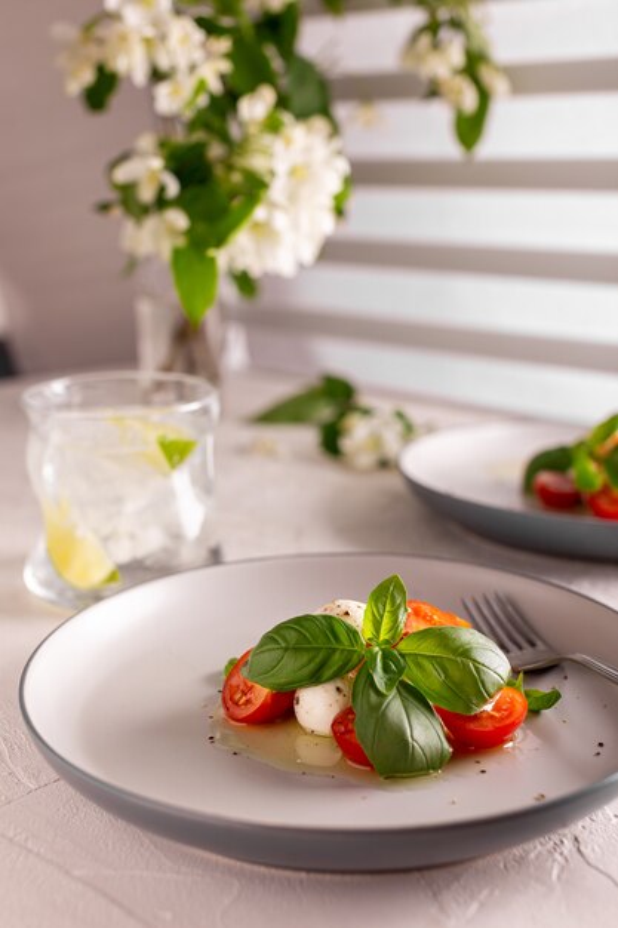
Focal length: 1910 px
What's the straight distance from the lime slice @ column 76, row 550 over to the spot at column 474, row 712?
[a] 2.4 inches
[b] 10.3 inches
[c] 5.0 inches
[d] 21.2 inches
[b] 10.3 inches
i need the depth for the red cherry tomato @ column 486, row 721
[a] 44.8 inches
[b] 72.9 inches
[c] 27.5 inches
[d] 118.8 inches
[c] 27.5 inches
How far is the drinking glass from where the picture was taken?
[a] 34.7 inches
[b] 18.2 inches
[c] 9.5 inches
[d] 5.0 inches
[a] 34.7 inches
Quick one: depth of the lime slice @ column 76, row 550?
[a] 16.4 inches
[b] 7.7 inches
[c] 34.7 inches
[d] 3.7 inches
[c] 34.7 inches
quick check: the mozzarella ball @ column 320, row 704 or the spot at column 359, row 575 closer to cam?
[a] the mozzarella ball @ column 320, row 704
[b] the spot at column 359, row 575
[a] the mozzarella ball @ column 320, row 704
Now determine: the spot at column 474, row 712 or the spot at column 513, row 478, which is farther from the camera?
[a] the spot at column 474, row 712
[b] the spot at column 513, row 478
[b] the spot at column 513, row 478
What's the distance from my viewpoint to the spot at column 474, row 777?
[a] 14.6 inches
[b] 4.3 inches
[c] 7.9 inches
[d] 27.0 inches
[d] 27.0 inches
